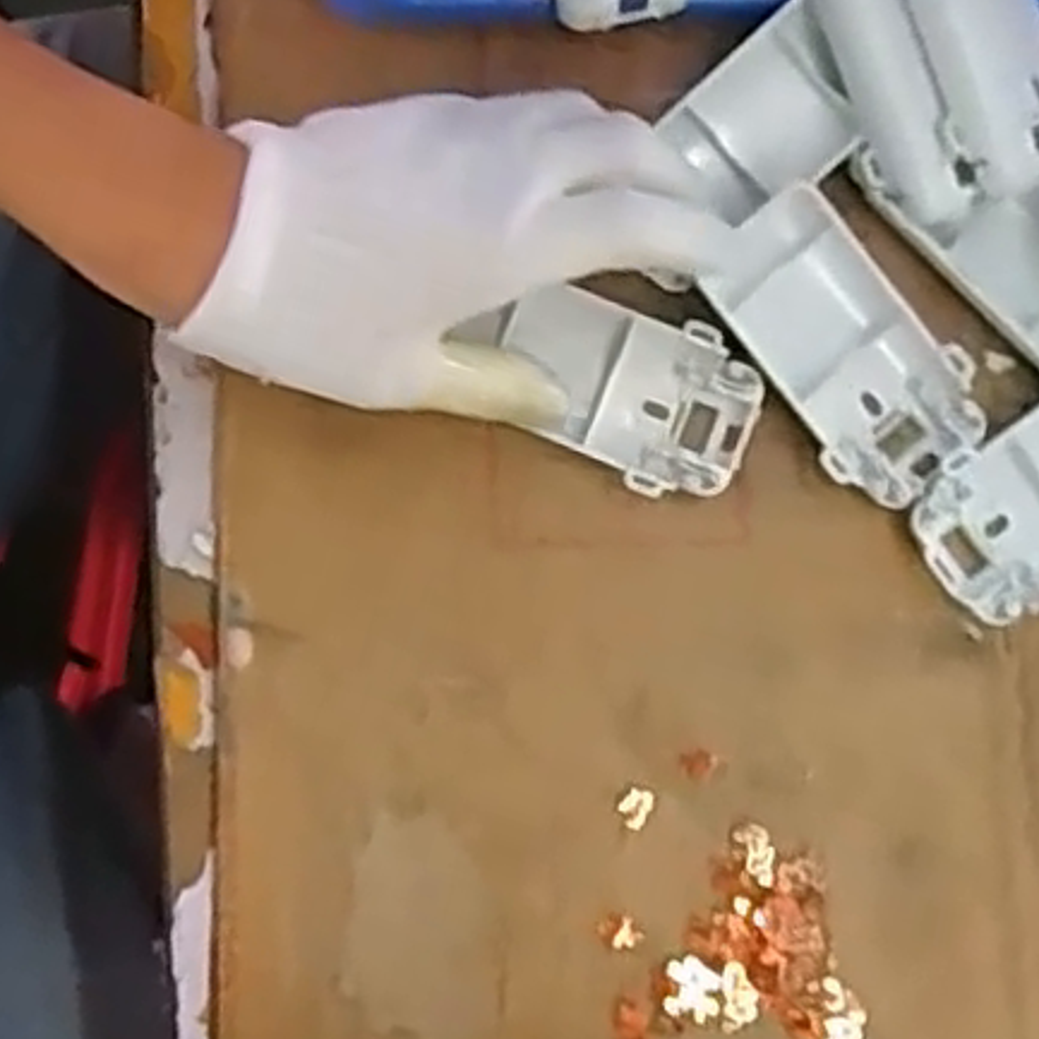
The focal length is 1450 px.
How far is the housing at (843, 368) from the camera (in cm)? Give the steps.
Opposite edges: (741, 225), (950, 465)
True span ~ 9.5 cm
Span in the image = sqrt((950 - 741)**2 + (465 - 225)**2) = 318 px
Distance from the camera = focal length * true span / span in the image = 1450 * 9.5 / 318 = 43.3 cm
